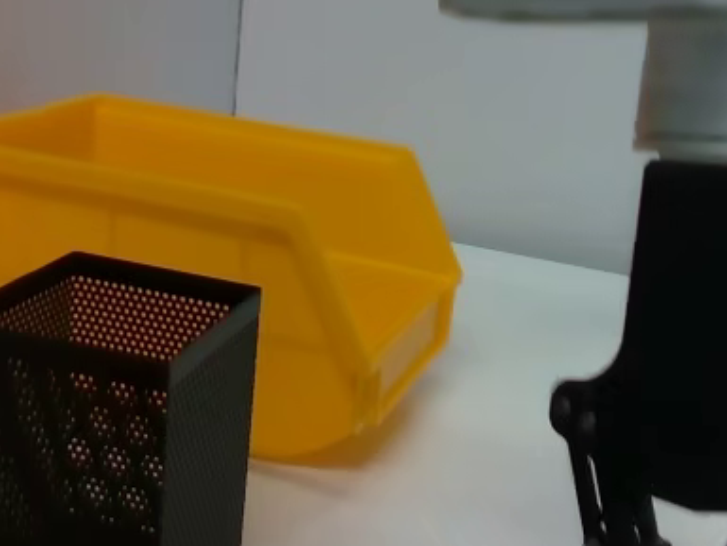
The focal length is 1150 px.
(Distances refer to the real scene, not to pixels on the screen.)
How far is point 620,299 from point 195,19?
1.159ft

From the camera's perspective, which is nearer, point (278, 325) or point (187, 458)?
point (187, 458)

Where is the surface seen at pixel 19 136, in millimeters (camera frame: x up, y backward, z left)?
(66, -561, 166)

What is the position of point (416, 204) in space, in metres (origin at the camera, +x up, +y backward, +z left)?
(0.034, -0.577, -0.027)

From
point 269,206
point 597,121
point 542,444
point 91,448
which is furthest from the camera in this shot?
point 597,121

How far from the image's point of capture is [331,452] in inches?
20.57

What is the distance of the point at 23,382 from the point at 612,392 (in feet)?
0.555

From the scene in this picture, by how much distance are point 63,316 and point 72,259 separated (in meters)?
0.020

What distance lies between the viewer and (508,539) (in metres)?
0.470

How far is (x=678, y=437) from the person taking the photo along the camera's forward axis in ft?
0.978

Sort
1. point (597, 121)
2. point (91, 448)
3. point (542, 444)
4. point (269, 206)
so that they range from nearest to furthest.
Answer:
point (91, 448), point (269, 206), point (542, 444), point (597, 121)

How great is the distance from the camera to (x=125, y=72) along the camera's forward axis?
2.402 feet

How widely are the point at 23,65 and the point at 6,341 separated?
12.94 inches

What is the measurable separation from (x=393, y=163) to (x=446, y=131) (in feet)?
1.003

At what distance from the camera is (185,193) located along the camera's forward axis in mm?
468

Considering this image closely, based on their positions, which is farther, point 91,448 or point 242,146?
point 242,146

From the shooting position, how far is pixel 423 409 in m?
0.576

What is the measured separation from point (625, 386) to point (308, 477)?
22.1 centimetres

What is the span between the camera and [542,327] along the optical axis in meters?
0.701

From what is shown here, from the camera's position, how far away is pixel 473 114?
33.88 inches

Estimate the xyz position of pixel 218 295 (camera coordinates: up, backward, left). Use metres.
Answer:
(-0.008, -0.396, 0.050)

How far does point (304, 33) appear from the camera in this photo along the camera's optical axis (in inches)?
34.37

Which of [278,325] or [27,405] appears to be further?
[278,325]
